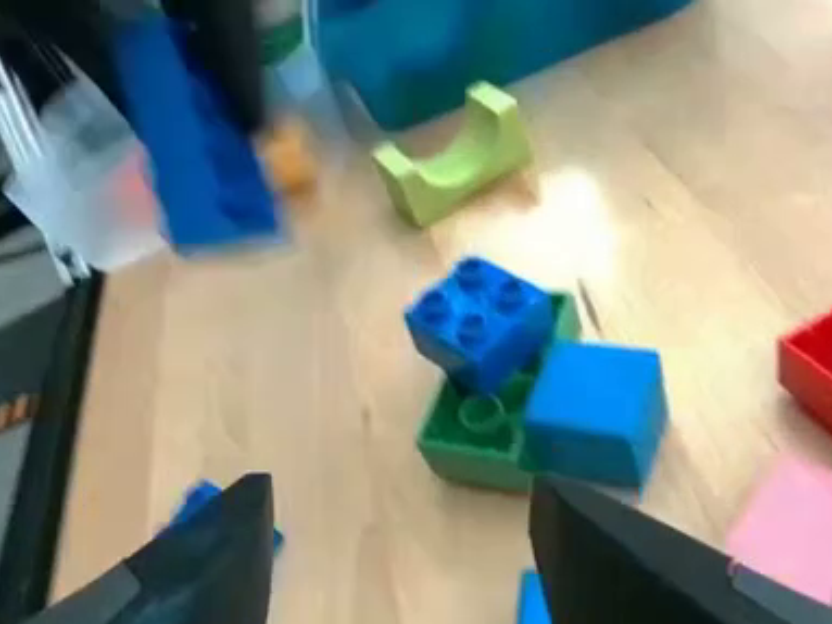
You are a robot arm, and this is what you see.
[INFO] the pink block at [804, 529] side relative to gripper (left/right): right
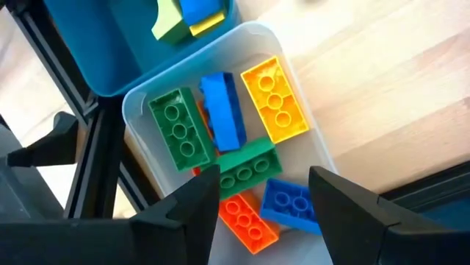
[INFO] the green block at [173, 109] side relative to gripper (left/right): left
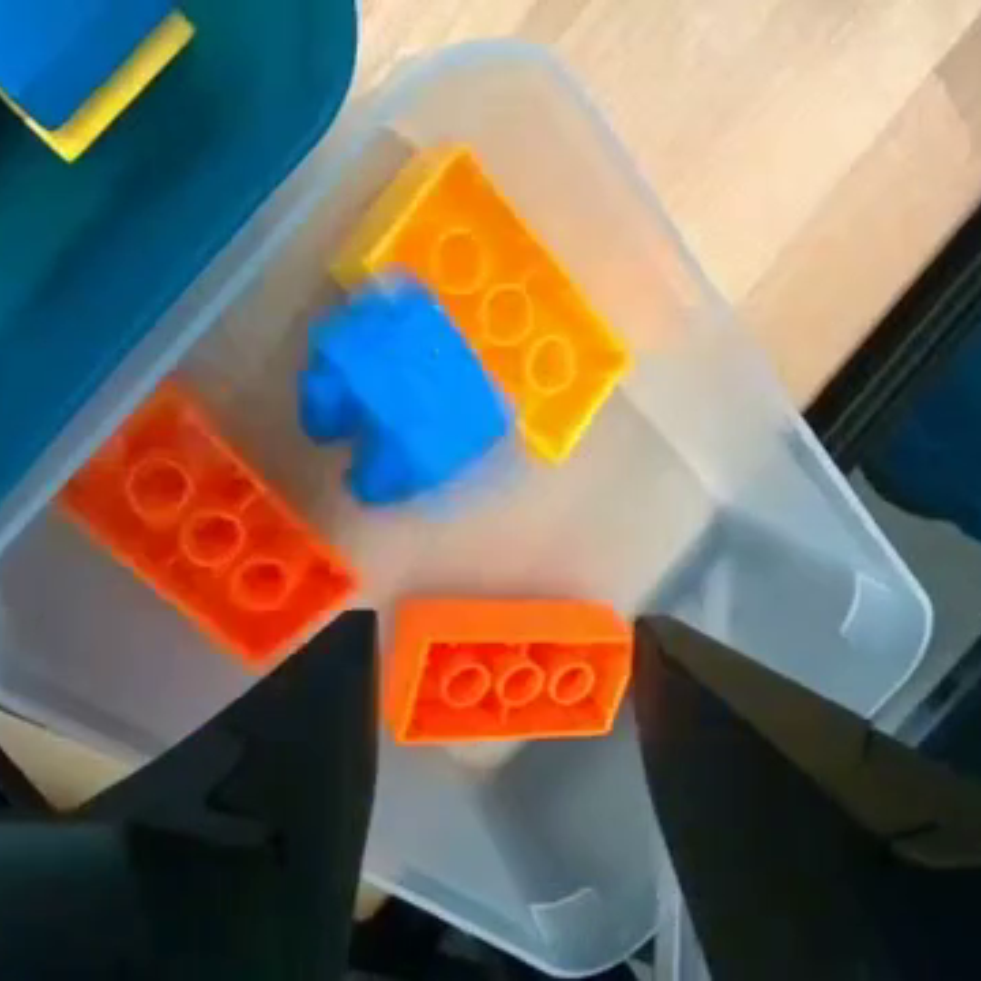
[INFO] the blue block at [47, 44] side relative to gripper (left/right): left
